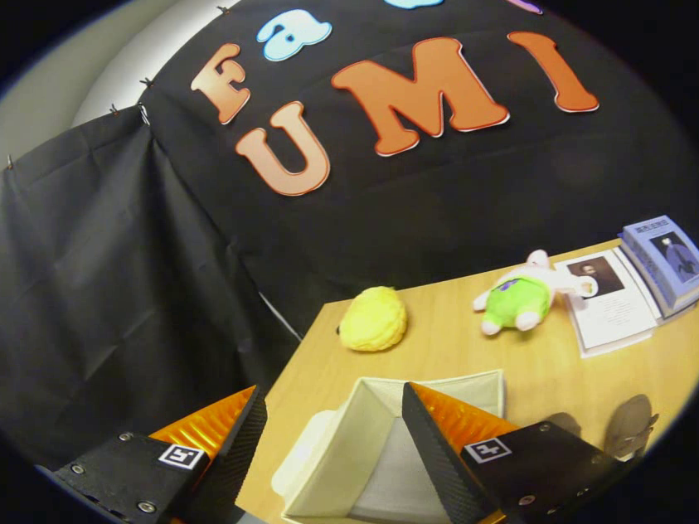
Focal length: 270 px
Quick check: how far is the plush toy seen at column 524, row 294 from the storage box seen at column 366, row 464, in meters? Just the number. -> 0.386
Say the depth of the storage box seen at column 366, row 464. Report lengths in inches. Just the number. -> 11.1
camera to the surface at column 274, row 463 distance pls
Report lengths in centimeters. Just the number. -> 37.5
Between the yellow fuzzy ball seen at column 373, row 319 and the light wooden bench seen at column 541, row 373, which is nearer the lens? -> light wooden bench
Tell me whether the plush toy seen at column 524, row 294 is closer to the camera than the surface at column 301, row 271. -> yes
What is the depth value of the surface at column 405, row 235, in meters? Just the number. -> 0.742
